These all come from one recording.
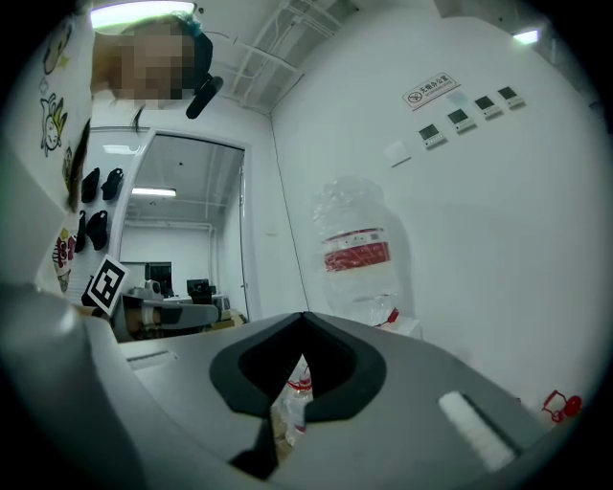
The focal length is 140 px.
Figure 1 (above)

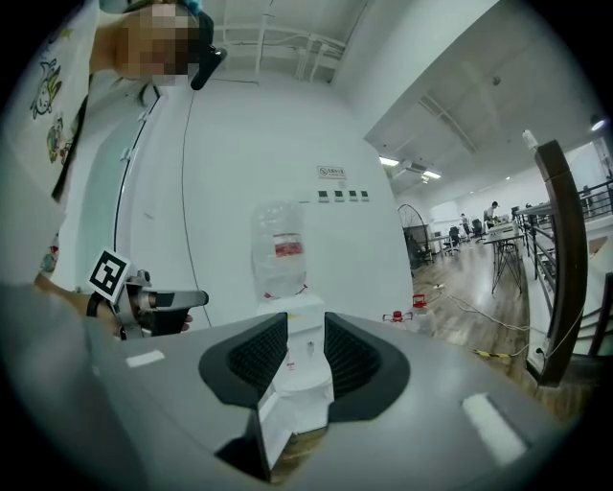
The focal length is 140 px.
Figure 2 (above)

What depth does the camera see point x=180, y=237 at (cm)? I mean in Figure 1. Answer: 333.0 centimetres
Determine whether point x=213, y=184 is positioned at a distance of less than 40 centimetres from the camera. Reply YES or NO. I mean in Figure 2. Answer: NO
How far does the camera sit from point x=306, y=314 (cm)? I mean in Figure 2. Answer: 56.7 centimetres
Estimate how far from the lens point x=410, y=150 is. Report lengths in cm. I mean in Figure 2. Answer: 277.0 centimetres
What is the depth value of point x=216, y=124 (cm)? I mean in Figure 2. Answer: 84.7 centimetres
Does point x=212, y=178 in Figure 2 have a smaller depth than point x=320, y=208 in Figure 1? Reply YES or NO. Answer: NO
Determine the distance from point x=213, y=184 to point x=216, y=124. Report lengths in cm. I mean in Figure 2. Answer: 59.6 centimetres
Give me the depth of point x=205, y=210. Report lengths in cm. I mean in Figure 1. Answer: 344.1 centimetres
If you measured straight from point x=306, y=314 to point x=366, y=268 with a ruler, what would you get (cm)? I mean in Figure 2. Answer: 65.2 centimetres
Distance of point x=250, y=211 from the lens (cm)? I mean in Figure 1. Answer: 110.0 centimetres
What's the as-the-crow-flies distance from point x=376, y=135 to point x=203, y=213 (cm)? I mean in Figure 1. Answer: 440.5 centimetres
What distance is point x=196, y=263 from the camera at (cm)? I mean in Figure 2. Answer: 69.8 centimetres
